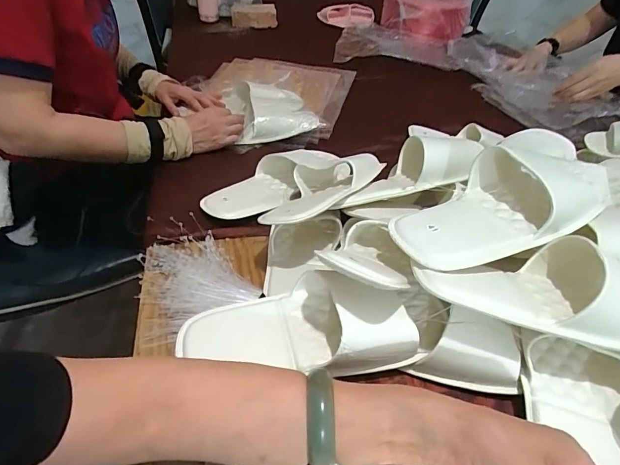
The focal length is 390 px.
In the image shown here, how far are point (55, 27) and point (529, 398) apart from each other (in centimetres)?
70.6

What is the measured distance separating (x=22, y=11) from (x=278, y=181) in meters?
0.41

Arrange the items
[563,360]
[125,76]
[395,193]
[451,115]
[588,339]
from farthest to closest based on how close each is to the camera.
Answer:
[451,115], [125,76], [395,193], [563,360], [588,339]

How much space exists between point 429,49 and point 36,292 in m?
1.39

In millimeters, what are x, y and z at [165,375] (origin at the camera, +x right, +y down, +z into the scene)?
(-100, 99, 270)

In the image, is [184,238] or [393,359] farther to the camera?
[184,238]

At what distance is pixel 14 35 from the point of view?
0.56 m

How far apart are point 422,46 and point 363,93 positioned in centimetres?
48.6

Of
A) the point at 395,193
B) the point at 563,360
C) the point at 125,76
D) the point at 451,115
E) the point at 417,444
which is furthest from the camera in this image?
the point at 451,115

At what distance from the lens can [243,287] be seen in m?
0.48

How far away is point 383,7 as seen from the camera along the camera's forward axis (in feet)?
4.87

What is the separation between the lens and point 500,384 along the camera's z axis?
0.35 metres

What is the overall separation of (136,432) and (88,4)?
0.65 meters

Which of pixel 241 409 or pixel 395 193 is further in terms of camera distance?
pixel 395 193

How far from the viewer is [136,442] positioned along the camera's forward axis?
0.853 ft

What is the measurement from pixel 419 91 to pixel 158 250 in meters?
0.89

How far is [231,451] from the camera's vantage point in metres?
0.27

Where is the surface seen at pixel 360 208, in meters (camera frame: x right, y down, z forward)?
(0.066, -0.031, 0.511)

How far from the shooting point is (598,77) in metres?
0.91

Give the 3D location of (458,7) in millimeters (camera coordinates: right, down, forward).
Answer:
(529, -804, 1406)

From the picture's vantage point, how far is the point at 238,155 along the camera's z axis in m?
0.77

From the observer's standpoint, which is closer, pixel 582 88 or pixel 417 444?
pixel 417 444

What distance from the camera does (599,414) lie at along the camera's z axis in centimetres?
32.1
